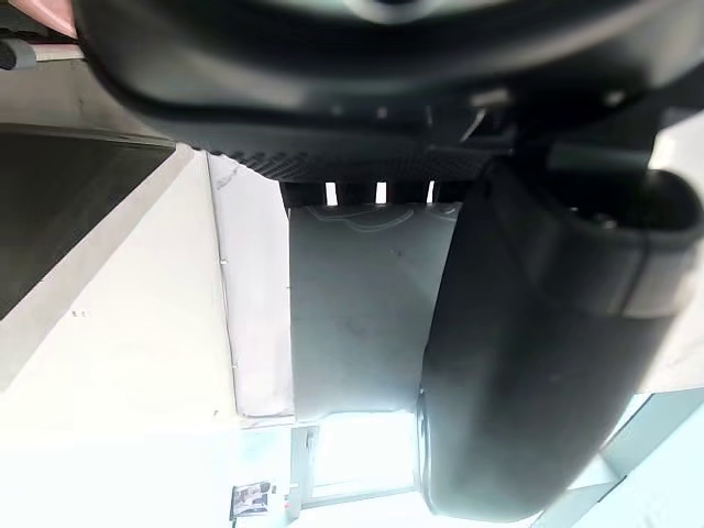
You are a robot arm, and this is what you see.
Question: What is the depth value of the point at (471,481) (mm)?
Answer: roughly 67 millimeters

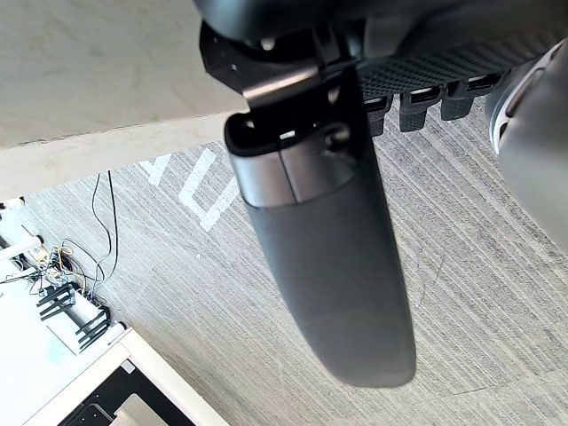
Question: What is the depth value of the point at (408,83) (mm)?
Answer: roughly 63 millimeters

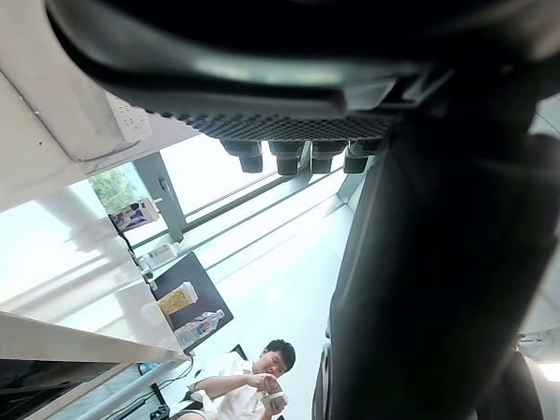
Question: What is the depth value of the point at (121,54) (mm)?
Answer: roughly 48 millimeters

